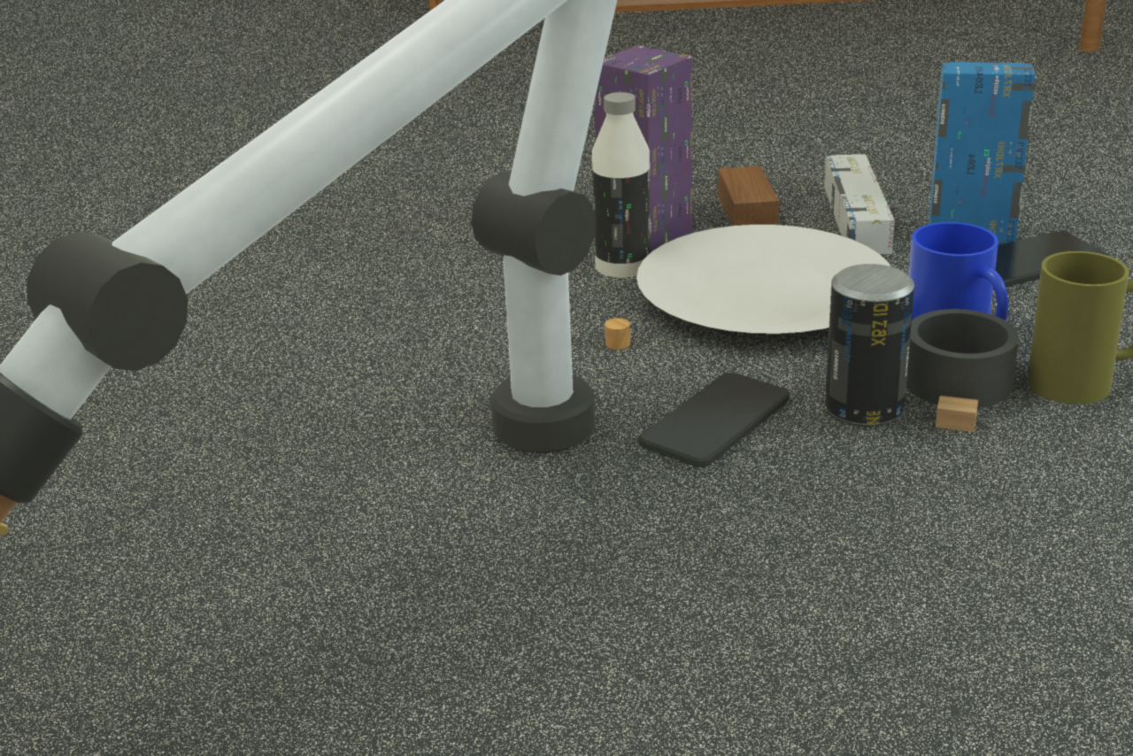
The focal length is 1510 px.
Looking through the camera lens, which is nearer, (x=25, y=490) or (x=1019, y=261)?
(x=25, y=490)

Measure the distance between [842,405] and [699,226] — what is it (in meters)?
0.44

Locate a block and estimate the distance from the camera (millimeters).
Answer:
(747, 196), 1615 millimeters

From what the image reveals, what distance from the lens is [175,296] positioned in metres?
0.90

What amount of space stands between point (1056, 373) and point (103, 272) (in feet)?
2.59

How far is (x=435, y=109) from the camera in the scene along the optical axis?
6.615 feet

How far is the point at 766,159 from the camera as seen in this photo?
1805mm

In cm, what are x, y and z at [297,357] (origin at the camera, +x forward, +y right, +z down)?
(140.1, -25.0, -1.9)

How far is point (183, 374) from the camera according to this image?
138.0cm

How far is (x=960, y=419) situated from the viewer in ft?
4.06

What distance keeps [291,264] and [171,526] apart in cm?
48.6

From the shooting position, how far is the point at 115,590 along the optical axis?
1091mm

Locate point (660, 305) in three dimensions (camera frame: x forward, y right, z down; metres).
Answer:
(1.418, 0.089, -0.068)

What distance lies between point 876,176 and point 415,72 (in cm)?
87.0

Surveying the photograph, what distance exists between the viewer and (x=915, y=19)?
2.30 metres

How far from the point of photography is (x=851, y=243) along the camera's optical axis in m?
1.53

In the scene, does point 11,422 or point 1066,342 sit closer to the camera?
point 11,422
